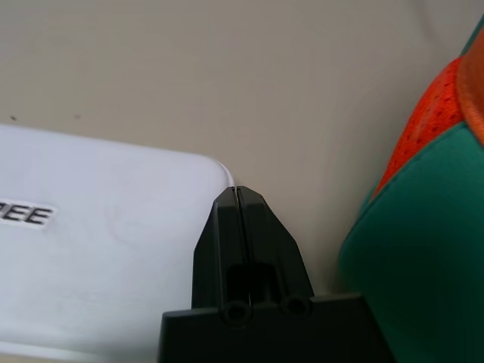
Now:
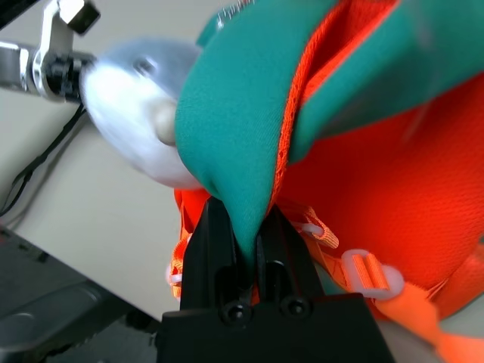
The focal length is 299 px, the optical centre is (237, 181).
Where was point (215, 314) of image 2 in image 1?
on the gripper
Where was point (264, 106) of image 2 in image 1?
out of view
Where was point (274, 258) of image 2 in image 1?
on the gripper
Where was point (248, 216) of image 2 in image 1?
moved
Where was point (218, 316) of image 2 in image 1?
on the gripper
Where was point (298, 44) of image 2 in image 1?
out of view
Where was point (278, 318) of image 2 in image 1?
on the gripper
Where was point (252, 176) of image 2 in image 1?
out of view
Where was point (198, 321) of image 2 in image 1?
on the gripper
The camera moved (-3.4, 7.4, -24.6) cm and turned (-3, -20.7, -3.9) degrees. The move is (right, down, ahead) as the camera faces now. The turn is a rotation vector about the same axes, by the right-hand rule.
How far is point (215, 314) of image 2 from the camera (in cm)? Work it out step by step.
In image 1: it moves with the camera, so can't triangulate
Depth by eye ~ 6.6 cm
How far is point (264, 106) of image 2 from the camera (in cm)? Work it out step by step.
In image 1: out of view, so can't triangulate
Depth by eye ~ 8.4 cm
